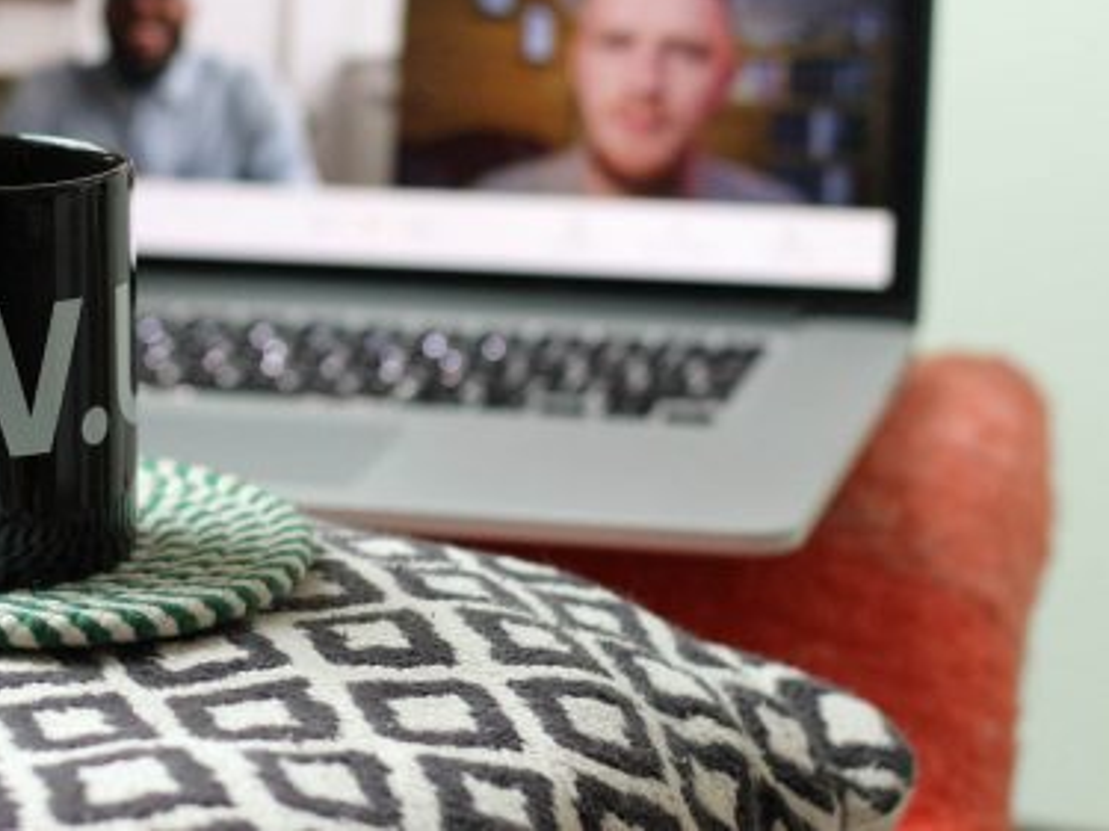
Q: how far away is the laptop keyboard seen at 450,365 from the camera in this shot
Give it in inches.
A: approximately 51.6 inches
